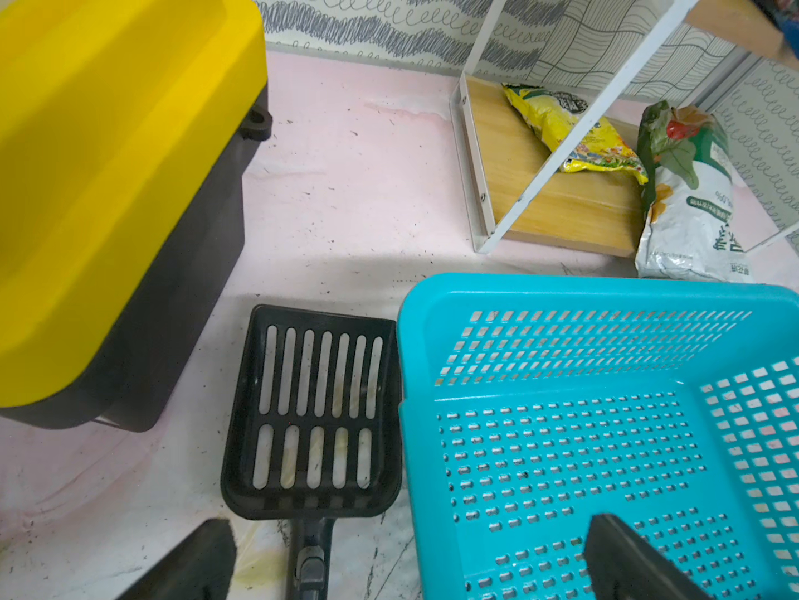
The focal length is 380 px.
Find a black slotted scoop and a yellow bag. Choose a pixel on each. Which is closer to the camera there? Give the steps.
Black slotted scoop: pixel (315, 440), depth ~ 24.3 cm
Yellow bag: pixel (549, 110), depth ~ 37.2 cm
Depths: 24.3 < 37.2
Answer: black slotted scoop
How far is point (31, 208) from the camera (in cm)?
9.2
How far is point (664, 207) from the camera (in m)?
0.365
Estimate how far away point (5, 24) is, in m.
0.094
